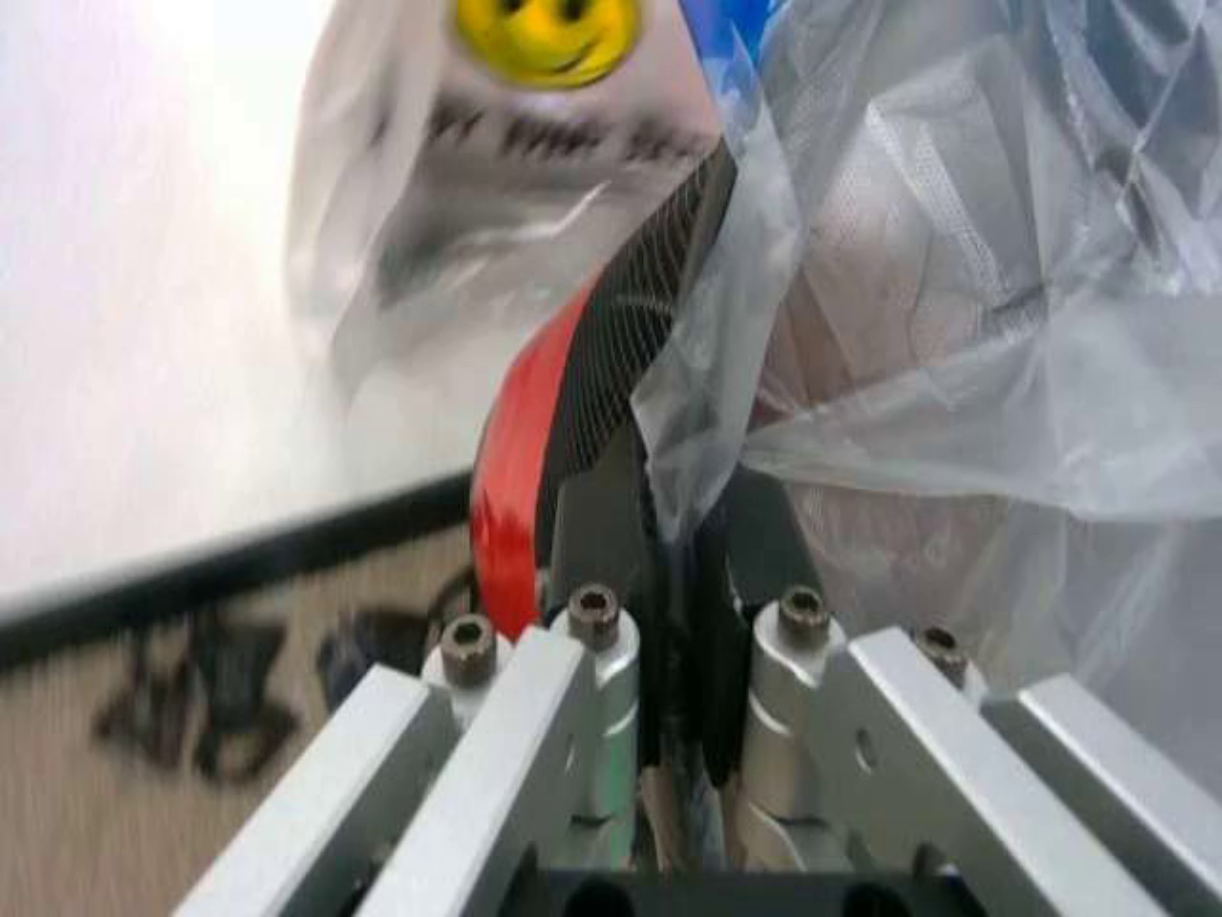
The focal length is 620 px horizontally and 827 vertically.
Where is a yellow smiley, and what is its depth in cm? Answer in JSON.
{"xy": [541, 42], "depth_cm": 36.1}
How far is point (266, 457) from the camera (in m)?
0.445
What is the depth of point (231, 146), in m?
0.335
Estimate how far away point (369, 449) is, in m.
0.489
